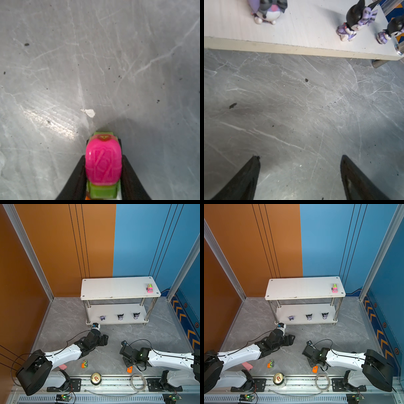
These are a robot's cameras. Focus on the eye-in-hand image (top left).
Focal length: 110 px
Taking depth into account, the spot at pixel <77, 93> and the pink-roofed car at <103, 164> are 5.9 cm apart.
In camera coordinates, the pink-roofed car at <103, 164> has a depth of 7.4 cm.
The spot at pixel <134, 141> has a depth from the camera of 10.7 cm.
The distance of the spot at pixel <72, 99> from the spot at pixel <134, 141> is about 6.9 cm.
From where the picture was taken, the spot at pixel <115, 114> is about 10.5 cm away.
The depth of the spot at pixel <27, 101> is 10.7 cm.
